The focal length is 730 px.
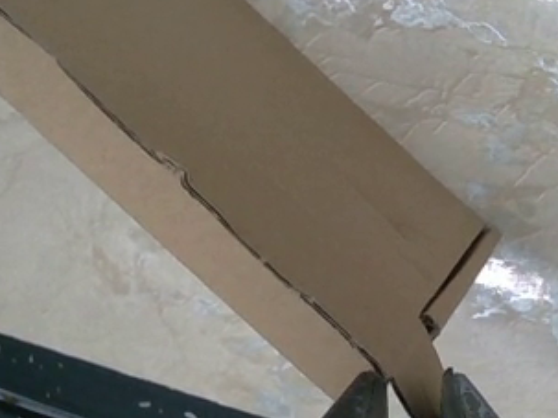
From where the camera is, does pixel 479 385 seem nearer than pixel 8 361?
Yes

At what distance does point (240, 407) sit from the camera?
0.331m

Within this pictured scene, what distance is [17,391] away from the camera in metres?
0.378

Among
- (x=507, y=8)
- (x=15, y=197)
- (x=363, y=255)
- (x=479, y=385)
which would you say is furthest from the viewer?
(x=15, y=197)

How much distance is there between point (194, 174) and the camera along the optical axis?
160mm

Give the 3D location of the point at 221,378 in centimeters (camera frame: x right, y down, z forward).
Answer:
(-2.6, 7.7, 33.2)

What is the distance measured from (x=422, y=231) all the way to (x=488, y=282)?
70 millimetres

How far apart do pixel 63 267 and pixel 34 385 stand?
6.5 centimetres

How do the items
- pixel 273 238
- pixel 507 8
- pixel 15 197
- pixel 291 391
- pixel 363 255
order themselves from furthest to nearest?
1. pixel 15 197
2. pixel 291 391
3. pixel 507 8
4. pixel 363 255
5. pixel 273 238

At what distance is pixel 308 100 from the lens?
25.2 cm

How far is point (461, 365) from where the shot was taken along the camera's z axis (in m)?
0.288

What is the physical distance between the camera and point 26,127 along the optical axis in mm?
351

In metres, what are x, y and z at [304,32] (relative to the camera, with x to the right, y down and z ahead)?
(0.011, -0.068, 0.294)

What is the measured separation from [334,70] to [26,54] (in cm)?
15.0

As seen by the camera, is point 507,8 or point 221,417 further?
point 221,417

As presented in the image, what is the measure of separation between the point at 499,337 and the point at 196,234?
6.55 inches

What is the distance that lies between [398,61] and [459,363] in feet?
0.403

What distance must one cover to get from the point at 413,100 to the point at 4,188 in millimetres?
195

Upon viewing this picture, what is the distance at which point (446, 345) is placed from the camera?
290 mm

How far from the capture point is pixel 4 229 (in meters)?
0.365

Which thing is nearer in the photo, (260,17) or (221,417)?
(260,17)

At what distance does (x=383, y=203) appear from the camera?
0.724 ft

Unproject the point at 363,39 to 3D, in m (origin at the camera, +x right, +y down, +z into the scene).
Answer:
(0.033, -0.064, 0.286)
